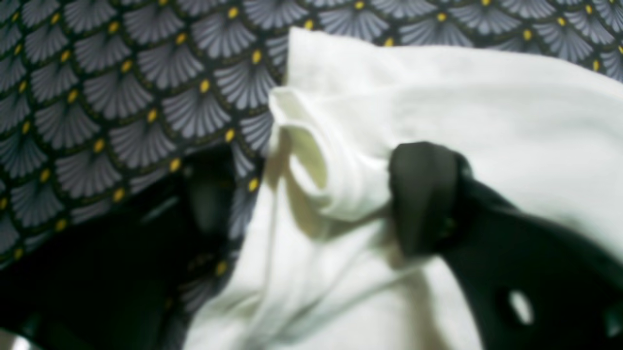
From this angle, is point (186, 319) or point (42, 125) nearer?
point (186, 319)

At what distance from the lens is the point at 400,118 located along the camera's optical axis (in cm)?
10.3

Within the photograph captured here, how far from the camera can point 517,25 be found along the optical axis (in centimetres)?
11.0

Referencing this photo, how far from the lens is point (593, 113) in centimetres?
9.7

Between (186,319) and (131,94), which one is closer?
(186,319)

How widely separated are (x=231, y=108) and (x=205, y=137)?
1.6cm

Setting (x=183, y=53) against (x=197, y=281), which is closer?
(x=197, y=281)

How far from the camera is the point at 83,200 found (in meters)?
0.107

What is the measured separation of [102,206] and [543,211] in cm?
17.1

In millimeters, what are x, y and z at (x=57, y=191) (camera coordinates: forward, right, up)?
(108, -107, -6)

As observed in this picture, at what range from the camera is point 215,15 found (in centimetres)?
11.2

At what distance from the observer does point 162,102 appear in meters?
0.109

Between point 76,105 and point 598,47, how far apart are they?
0.222 meters

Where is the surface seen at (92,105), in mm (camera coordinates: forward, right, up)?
(111, -95, 31)

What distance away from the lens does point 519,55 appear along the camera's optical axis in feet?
0.357

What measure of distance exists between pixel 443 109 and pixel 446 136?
0.035ft

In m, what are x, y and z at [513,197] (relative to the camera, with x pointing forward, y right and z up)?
(0.099, 0.075, -0.007)

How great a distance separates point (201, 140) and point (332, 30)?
0.237ft

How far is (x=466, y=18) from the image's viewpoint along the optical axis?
0.112m

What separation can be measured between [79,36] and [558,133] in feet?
0.665

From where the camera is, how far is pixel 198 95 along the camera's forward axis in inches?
4.31
